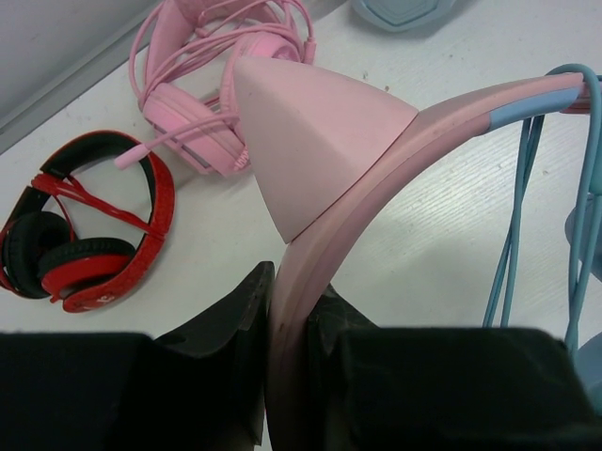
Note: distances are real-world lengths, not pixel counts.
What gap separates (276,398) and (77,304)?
0.329 metres

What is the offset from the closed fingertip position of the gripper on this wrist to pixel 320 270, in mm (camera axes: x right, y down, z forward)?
(10, -7, -61)

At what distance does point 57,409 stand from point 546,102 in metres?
0.104

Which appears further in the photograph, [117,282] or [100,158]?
[100,158]

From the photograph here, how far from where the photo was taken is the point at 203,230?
1.317 feet

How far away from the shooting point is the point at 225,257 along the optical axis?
39.5 centimetres

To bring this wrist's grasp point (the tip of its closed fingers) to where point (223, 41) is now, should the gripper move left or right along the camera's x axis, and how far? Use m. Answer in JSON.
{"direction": "left", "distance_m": 0.063}

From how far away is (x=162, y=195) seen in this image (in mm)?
367

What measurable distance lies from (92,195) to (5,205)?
0.485ft

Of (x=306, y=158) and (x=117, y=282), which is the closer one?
(x=306, y=158)

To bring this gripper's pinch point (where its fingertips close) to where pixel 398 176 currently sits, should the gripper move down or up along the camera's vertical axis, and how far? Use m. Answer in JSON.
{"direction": "up", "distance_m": 0.029}

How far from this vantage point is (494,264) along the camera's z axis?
34.9 cm

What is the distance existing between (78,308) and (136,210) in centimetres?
11.9

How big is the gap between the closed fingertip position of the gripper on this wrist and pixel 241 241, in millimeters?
251

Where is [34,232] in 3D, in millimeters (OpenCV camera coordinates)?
(-266, 2, 358)

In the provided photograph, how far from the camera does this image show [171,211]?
1.258ft

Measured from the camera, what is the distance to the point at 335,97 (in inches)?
3.64

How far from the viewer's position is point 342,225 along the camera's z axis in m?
0.086

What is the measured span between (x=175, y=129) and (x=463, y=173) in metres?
0.269

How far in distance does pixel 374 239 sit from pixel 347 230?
290 millimetres

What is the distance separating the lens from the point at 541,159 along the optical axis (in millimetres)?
347

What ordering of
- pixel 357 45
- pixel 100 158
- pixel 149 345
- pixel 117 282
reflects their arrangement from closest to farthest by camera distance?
pixel 149 345 → pixel 117 282 → pixel 357 45 → pixel 100 158

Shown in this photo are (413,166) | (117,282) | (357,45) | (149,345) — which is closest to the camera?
(149,345)

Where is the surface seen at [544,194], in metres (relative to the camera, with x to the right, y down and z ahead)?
(0.228, -0.035, 0.345)

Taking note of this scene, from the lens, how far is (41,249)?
36.3 centimetres

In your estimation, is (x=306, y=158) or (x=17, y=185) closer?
(x=306, y=158)

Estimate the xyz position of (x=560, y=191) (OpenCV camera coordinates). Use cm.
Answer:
(24.2, -3.7, 34.3)
